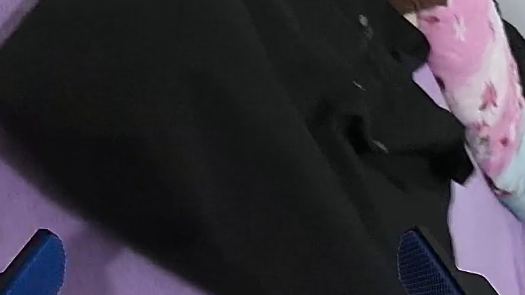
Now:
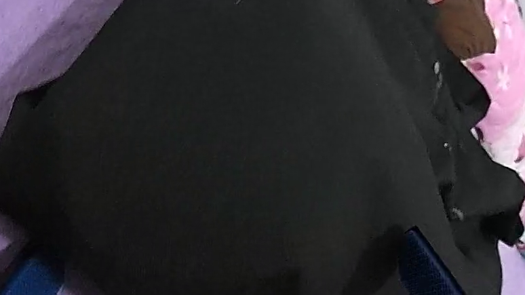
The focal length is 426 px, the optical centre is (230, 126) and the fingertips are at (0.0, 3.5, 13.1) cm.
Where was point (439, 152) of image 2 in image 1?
[344, 90]
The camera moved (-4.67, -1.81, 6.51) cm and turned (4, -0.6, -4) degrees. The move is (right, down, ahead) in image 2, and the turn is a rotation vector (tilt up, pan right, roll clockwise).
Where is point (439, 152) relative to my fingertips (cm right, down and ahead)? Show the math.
In image 1: (344, 90)
Lens distortion: too large to triangulate
Depth ≈ 26.8 cm
Right of the camera ≈ 14.4 cm
Down from the camera ≈ 1.8 cm
From the fingertips = (right, down, depth) − fingertips = (14.4, 1.8, 26.8) − (0.0, 3.5, 13.1) = (14.4, -1.7, 13.7) cm
Between the fingers? no
